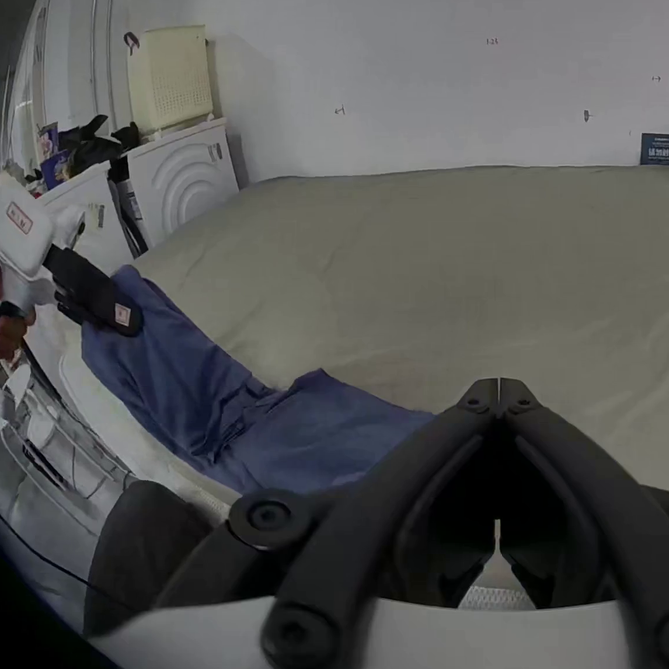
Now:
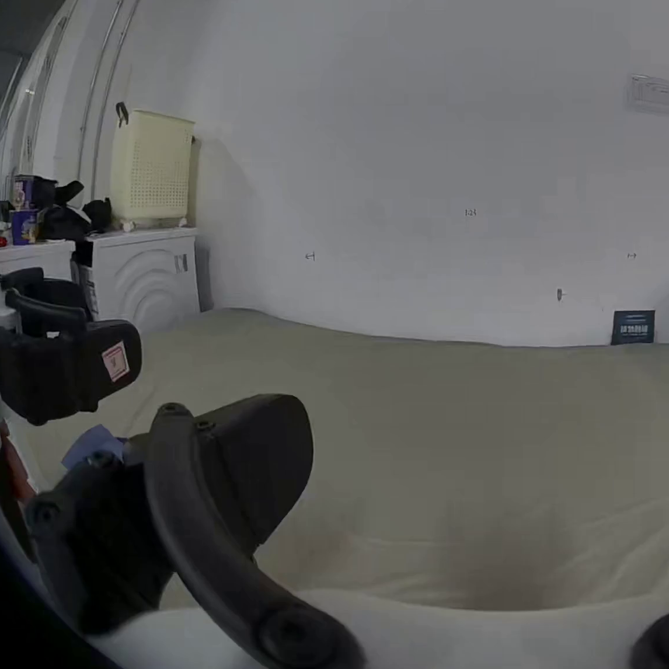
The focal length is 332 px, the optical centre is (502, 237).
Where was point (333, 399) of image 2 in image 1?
[372, 216]
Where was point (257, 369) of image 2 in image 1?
[299, 211]
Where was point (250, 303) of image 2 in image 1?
[286, 173]
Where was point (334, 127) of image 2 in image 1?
out of view
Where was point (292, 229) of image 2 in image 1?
[318, 90]
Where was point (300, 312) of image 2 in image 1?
[336, 166]
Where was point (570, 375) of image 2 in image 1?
[598, 184]
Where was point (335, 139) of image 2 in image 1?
out of view
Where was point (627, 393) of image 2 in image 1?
[655, 197]
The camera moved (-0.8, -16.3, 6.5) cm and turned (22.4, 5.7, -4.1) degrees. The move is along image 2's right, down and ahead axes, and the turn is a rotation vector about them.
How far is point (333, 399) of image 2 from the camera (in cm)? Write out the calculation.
Same point in image 1: (372, 216)
Lens distortion: too large to triangulate
Depth by eye ≈ 66.5 cm
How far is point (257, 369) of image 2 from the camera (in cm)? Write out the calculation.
Same point in image 1: (299, 211)
Lens distortion: too large to triangulate
Depth by eye ≈ 71.1 cm
